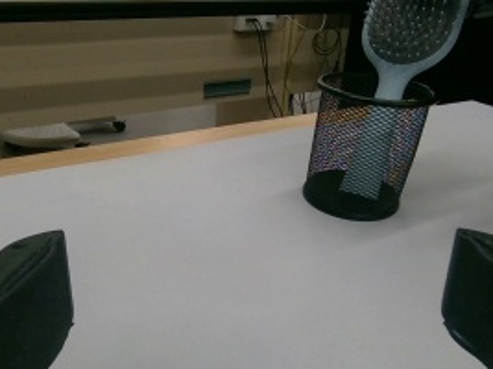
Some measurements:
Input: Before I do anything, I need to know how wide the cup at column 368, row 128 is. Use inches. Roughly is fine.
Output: 3 in.
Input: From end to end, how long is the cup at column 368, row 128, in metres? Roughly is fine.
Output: 0.12 m.
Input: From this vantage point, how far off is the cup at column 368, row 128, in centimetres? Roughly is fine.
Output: 29 cm.
